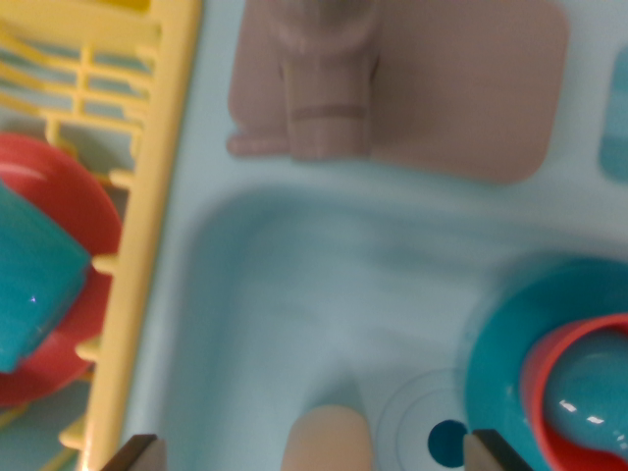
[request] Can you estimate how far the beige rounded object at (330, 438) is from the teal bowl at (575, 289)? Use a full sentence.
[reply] Measured point to point, the teal bowl at (575, 289) and the beige rounded object at (330, 438) are 102 millimetres apart.
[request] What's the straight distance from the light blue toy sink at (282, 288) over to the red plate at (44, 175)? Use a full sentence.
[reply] A string stretched from the light blue toy sink at (282, 288) to the red plate at (44, 175) would measure 95 millimetres.
